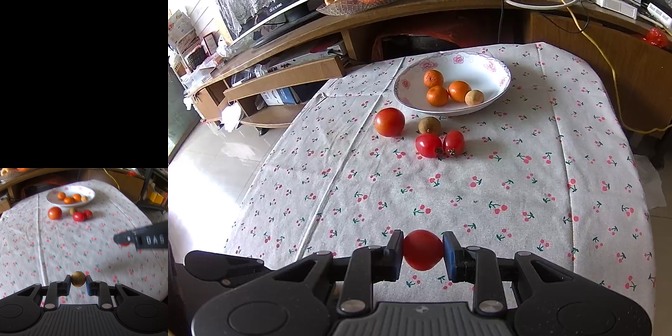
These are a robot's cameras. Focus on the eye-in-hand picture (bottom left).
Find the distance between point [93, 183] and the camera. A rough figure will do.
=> 41 centimetres
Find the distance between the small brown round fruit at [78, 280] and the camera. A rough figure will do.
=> 14 centimetres
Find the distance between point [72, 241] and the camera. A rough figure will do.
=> 24 centimetres
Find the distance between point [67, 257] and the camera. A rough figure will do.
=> 22 centimetres
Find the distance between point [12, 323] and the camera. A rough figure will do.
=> 3 centimetres
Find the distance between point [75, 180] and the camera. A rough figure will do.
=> 49 centimetres
